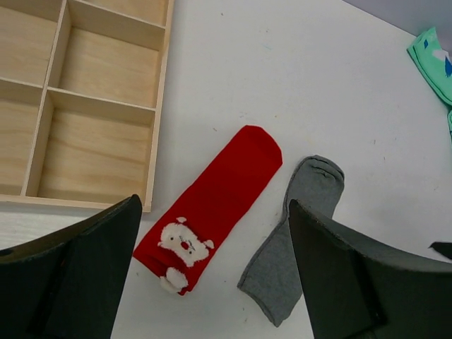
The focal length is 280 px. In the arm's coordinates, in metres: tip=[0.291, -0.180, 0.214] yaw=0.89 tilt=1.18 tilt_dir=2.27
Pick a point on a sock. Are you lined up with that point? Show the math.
Sock: at (182, 241)
Going straight down, the gripper lands at: (149, 225)
Gap right in the picture: about 0.038 m
Gap up in the picture: about -0.018 m
Picture right, in the arm's axes = (cos(yaw), sin(yaw)) = (cos(0.89), sin(0.89)) = (0.629, 0.777)
Picture up, in the arm's axes = (-sin(yaw), cos(yaw)) = (-0.777, 0.629)
Move = gap right * picture right + gap up * picture up = 0.038 * (0.629, 0.777) + (-0.018) * (-0.777, 0.629) = (0.038, 0.018) m
New position = tip + move = (0.291, -0.180) + (0.038, 0.018) = (0.329, -0.162) m
Distance to move = sqrt(0.038^2 + 0.018^2) = 0.042 m
Lined up (within 0.02 m)? 0.042 >= 0.02, so no
